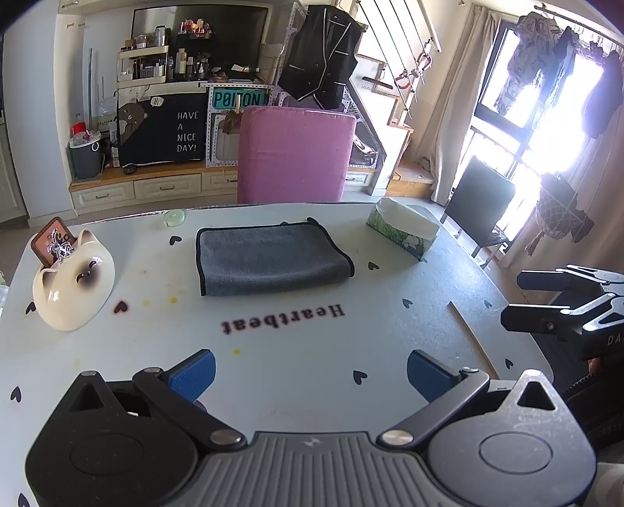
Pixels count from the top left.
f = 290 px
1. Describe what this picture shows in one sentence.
A black gripper with blue pads faces a white, heart-patterned table holding a folded grey cloth, a cat-shaped dish, a tissue box and a thin stick, with a pink chair, shelves, stairs and a bright window with hanging clothes behind it.
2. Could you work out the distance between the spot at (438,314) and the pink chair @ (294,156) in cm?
145.5 cm
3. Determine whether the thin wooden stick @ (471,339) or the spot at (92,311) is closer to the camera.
the spot at (92,311)
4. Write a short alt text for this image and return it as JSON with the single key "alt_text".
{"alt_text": "A black gripper in front of a white table with a folded grey cloth, a tissue box and a cat-shaped dish, in a bright room with a pink chair."}
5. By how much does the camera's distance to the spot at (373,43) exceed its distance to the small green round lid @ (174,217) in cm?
80.9 cm
